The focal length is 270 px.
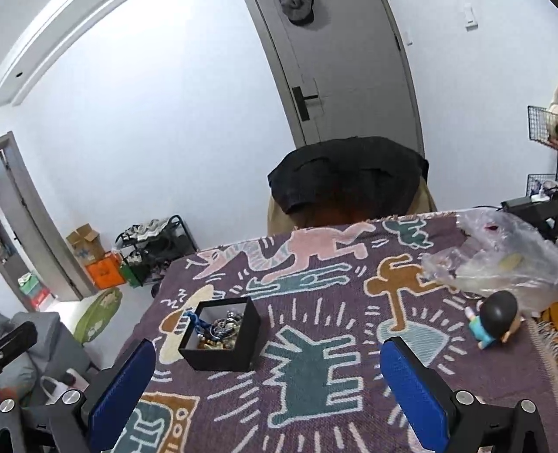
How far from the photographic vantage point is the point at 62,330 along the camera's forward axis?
113.6 centimetres

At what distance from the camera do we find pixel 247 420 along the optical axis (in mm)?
291

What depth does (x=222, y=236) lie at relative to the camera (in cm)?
215.4

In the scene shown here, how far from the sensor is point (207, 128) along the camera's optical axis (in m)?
1.737

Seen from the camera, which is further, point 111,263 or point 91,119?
point 111,263

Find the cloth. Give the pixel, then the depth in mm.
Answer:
(306, 421), 270 mm

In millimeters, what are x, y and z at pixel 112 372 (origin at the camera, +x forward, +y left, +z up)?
(73, 61, -51)

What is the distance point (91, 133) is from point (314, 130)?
1773mm

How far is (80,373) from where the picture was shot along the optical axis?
3.790 ft

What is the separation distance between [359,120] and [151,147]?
149.2 cm

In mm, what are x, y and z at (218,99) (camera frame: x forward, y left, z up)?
(1636, 394, 868)

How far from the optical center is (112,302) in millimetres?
2114

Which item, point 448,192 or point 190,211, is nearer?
point 448,192

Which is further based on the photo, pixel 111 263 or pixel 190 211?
pixel 111 263

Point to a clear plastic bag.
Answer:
(498,259)

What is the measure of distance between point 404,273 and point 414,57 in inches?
59.38

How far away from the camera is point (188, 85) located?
1591 millimetres

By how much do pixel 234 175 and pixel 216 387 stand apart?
1.678 m

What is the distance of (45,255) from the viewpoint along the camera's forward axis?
2.118 meters
